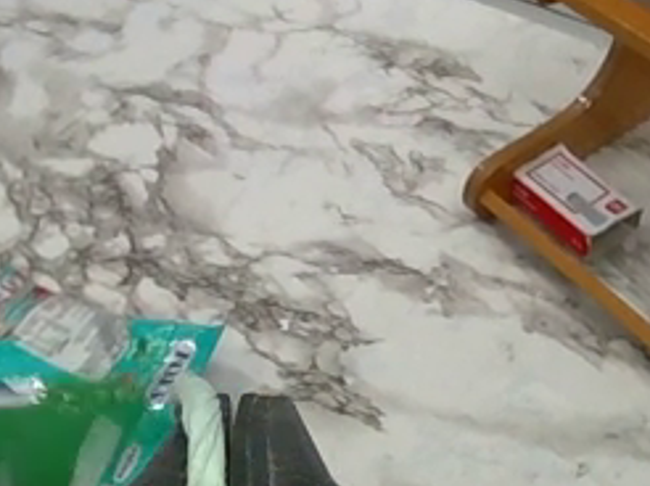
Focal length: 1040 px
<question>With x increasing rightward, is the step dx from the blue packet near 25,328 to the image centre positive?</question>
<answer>yes</answer>
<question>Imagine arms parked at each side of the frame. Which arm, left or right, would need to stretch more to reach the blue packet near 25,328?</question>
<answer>right</answer>
